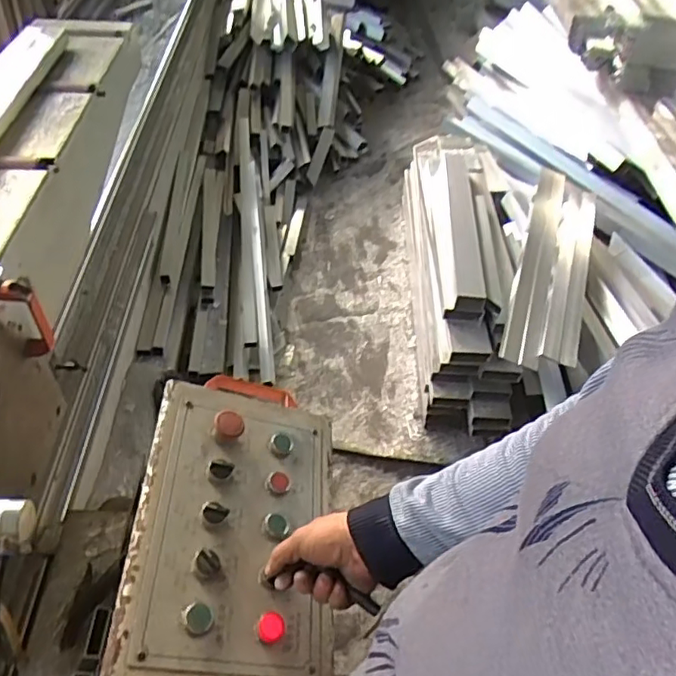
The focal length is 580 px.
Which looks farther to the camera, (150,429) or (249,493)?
(150,429)

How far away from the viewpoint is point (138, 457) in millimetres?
1351

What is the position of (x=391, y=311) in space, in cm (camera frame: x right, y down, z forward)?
(17.7, -8.6, 192.7)

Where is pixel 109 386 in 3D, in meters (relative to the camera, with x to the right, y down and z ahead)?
(-0.514, 0.110, 1.307)

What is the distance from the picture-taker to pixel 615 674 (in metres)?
0.17

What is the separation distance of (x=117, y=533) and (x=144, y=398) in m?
0.48

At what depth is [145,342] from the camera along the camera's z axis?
1522 mm

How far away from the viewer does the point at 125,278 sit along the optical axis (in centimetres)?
142.5

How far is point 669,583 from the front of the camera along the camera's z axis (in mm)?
170

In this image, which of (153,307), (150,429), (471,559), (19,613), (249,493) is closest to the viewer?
(471,559)

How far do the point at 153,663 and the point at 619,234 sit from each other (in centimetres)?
179.7

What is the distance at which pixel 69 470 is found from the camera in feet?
3.53

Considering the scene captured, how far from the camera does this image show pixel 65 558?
0.96 metres

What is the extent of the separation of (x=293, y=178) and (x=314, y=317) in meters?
0.71

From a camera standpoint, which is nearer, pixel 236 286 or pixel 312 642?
pixel 312 642

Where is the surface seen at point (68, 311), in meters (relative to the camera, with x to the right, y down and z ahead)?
(-0.553, -0.055, 1.192)

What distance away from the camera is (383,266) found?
209.7 centimetres

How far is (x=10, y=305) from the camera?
2.553ft

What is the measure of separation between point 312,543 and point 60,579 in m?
0.58

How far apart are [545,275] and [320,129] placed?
4.637ft

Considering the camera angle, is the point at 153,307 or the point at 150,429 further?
the point at 153,307

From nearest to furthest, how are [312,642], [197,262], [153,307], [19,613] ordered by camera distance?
[312,642] → [19,613] → [153,307] → [197,262]

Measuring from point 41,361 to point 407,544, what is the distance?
2.111 feet
